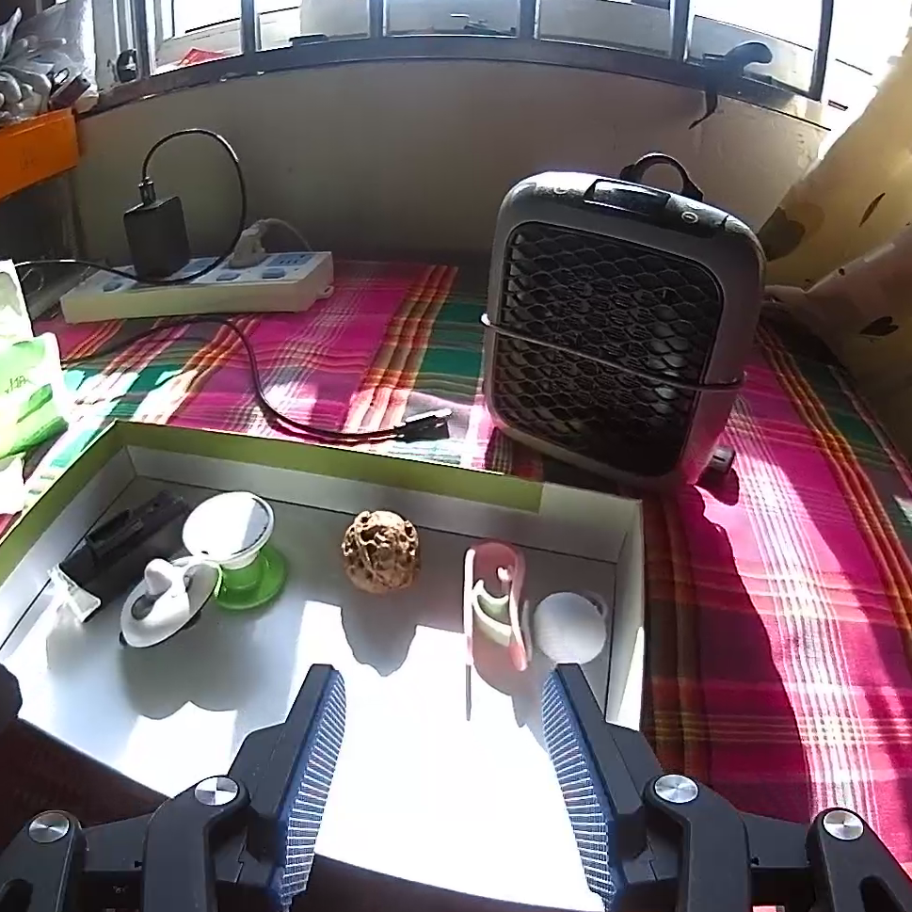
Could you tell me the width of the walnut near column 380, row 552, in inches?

Just about 1.1 inches.

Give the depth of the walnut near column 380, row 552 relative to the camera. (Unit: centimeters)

Approximately 20.2 centimeters.

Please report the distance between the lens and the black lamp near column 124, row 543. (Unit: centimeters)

Around 20.9 centimeters.

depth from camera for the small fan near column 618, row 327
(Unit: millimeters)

I'd say 210 millimeters.

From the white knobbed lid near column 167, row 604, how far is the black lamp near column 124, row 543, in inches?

It's about 1.8 inches.

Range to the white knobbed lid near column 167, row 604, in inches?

7.3 inches.

